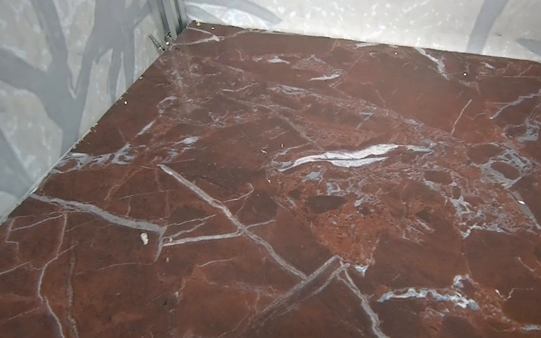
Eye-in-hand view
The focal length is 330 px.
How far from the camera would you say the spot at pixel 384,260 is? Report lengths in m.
0.193 m
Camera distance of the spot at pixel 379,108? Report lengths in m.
0.294 m
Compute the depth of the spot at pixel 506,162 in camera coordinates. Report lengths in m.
0.243 m
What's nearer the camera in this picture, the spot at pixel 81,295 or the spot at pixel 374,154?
The spot at pixel 81,295
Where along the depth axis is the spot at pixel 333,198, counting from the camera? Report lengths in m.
0.227 m
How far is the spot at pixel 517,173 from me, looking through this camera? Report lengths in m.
0.235 m
